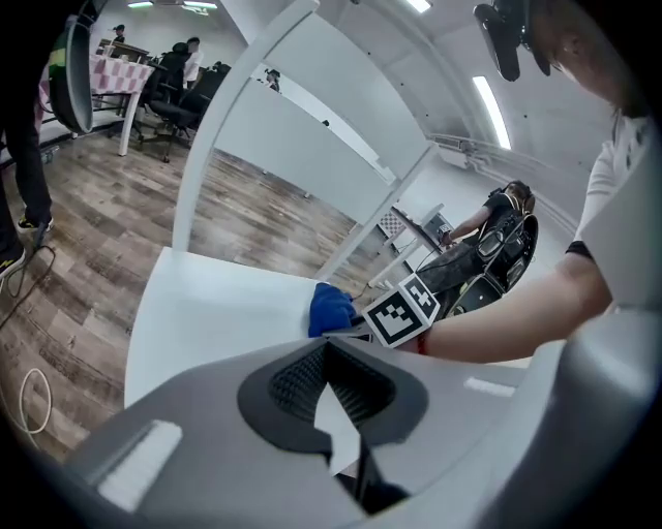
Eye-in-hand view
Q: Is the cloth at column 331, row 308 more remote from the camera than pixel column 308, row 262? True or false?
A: false
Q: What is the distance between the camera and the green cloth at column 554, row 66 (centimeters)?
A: no green cloth in view
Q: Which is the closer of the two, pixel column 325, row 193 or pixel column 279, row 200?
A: pixel column 325, row 193
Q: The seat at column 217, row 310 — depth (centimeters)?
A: 21.1
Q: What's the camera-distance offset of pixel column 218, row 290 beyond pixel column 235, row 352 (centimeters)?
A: 4.4
